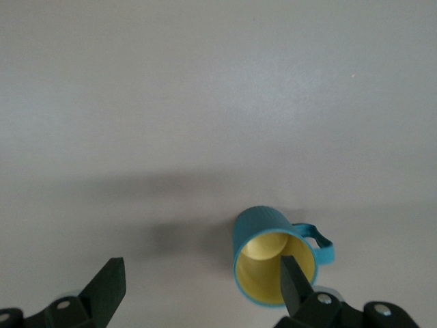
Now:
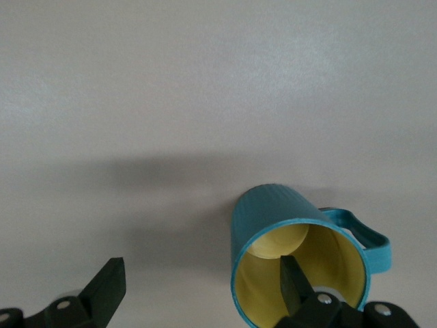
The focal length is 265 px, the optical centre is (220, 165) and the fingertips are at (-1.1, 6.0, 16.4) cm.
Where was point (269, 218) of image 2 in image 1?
[257, 227]
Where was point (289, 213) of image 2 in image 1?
[272, 224]
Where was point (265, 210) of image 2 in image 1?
[255, 223]
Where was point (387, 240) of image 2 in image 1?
[331, 243]
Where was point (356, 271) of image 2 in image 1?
[310, 267]
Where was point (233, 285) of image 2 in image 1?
[236, 275]
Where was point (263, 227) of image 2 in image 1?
[253, 233]
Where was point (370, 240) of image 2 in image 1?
[322, 244]
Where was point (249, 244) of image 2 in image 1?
[244, 245]
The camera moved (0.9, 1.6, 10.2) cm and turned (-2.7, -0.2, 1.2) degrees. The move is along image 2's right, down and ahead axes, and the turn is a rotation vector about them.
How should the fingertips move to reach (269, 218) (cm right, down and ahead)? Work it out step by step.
Same point in image 1: (257, 227)
Lens distortion: small
With the camera's turn undone = (257, 227) rotated by (2.7, 0.2, -1.2) degrees = (259, 213)
Parallax in x = 259 - 269 = -10 px
Pixels from centre = 259 - 220 = 39 px
Depth = (focal length * move right - pixels from centre * move ahead) / parallax = (265 * 0.9 - 39 * 10.2) / (-10) = (238.5 - 397.8) / (-10) = -159.3 / (-10) = 15.9 cm
Right of the camera = (x - centre x) * depth / focal length = (269 - 220) * 15.9 / 265 = 2.9 cm
Down from the camera = (y - centre y) * depth / focal length = (218 - 165) * 15.9 / 265 = 3.2 cm
From the fingertips = (right, down, depth) - fingertips = (2.9, 3.2, 15.9) - (-1.1, 6.0, 16.4) = (4.0, -2.8, -0.5) cm
Between the fingers? no
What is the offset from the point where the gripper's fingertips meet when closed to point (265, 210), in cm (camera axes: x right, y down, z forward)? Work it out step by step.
Same point in image 1: (255, 223)
Lens distortion: small
With the camera's turn undone = (255, 223) rotated by (2.7, 0.2, -1.2) degrees = (257, 209)
Parallax in x = 257 - 265 = -8 px, too small to triangulate
Depth by eye ≈ 17.8 cm
Right of the camera = (x - centre x) * depth / focal length = (265 - 220) * 17.8 / 265 = 3.0 cm
Down from the camera = (y - centre y) * depth / focal length = (210 - 165) * 17.8 / 265 = 3.0 cm
From the fingertips = (right, down, depth) - fingertips = (3.0, 3.0, 17.8) - (-1.1, 6.0, 16.4) = (4.1, -3.0, 1.4) cm
Between the fingers? no
